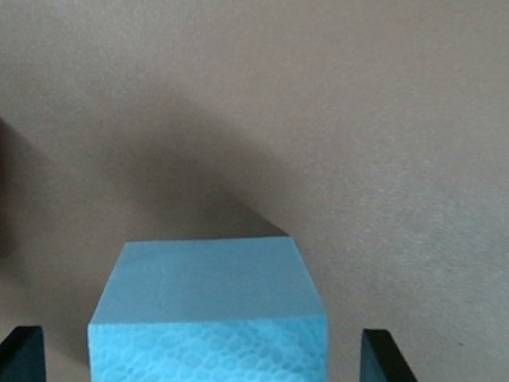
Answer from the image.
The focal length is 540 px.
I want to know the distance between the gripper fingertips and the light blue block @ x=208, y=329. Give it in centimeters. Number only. 3.8
